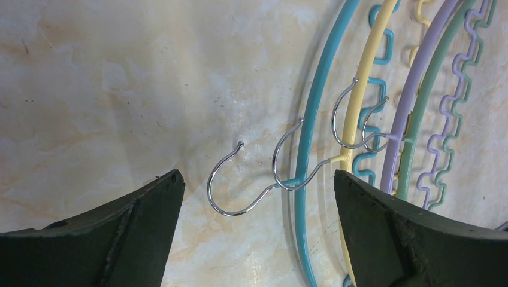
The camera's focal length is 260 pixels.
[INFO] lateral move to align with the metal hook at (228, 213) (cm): left 2.1
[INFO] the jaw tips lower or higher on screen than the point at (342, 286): higher
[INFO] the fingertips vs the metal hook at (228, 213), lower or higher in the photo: higher
